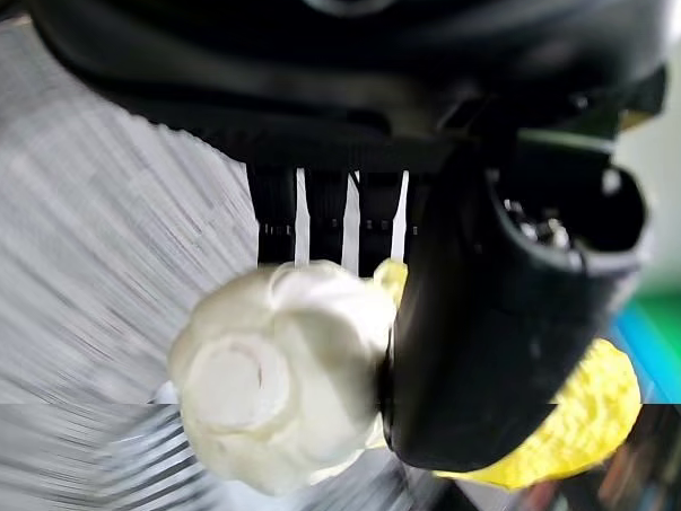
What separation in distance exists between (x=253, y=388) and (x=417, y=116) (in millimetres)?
79

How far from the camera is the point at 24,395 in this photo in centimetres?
67.5

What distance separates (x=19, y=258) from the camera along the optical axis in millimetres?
716

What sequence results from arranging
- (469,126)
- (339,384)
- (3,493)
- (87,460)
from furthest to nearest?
(87,460)
(3,493)
(339,384)
(469,126)

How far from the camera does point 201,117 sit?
2.50 inches

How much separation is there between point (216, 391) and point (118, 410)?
36.32 inches

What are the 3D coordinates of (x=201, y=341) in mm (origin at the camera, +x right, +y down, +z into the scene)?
(-40, 25, 101)

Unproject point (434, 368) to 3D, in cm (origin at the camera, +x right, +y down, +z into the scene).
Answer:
(1.8, 2.2, 6.4)

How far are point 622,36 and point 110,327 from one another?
100.9 centimetres

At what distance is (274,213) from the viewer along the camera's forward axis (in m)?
0.149

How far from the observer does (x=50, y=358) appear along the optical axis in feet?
2.383

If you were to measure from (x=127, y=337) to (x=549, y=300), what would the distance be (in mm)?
1011

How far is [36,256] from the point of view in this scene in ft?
2.442

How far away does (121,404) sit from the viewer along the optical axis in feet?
2.719

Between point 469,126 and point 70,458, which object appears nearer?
point 469,126

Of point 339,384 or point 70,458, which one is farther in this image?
point 70,458

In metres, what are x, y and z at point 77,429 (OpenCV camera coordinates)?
(-0.548, 0.364, 0.740)

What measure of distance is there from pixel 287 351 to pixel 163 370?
99.9 cm

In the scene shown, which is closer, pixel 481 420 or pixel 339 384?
pixel 481 420

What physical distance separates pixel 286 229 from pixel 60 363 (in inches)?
33.09

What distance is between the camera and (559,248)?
0.047 m

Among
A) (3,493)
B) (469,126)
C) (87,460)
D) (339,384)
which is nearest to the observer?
(469,126)

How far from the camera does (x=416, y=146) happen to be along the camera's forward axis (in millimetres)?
63
